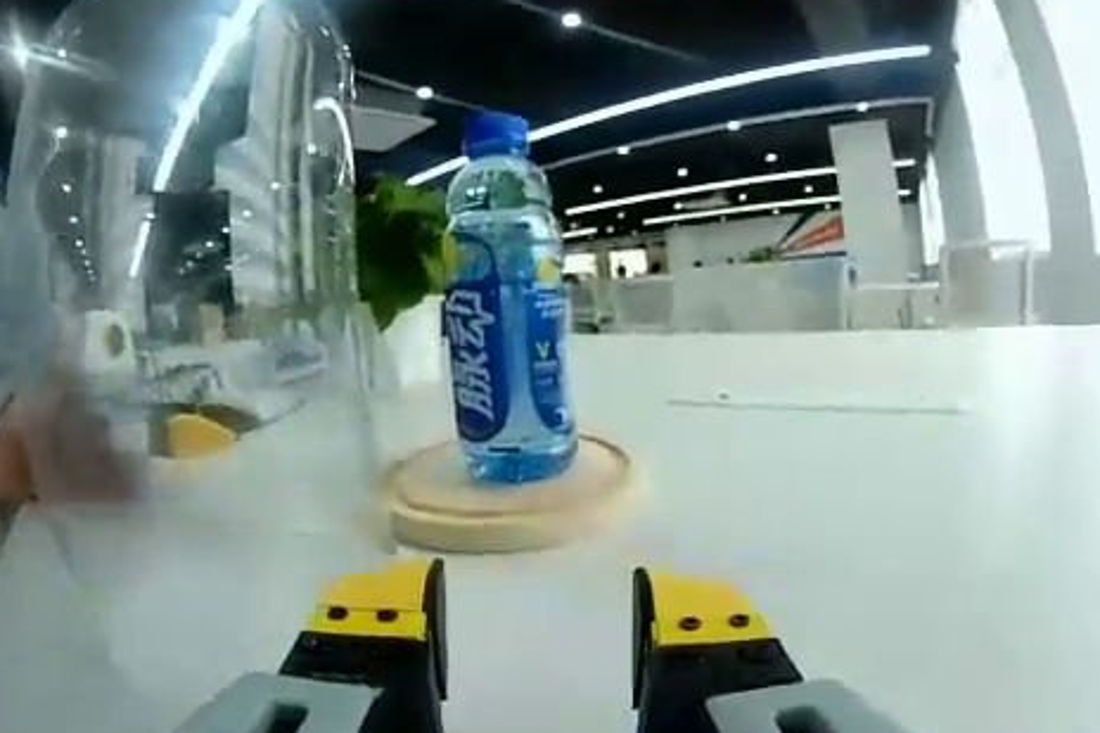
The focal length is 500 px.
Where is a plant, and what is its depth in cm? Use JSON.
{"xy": [404, 219], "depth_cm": 64.5}
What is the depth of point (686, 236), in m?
4.897
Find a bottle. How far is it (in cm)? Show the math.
Position in the image: (503, 247)
Edges: (448, 302), (566, 293)
Size in pixels = √((566 − 448)² + (302 − 293)²) = 118 px
Actual size ≈ 6.4 cm
Distance from the camera = focal length × actual size / size in pixels = 500 × 6.4 / 118 = 27.1 cm
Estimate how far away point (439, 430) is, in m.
0.451
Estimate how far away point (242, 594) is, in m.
0.172
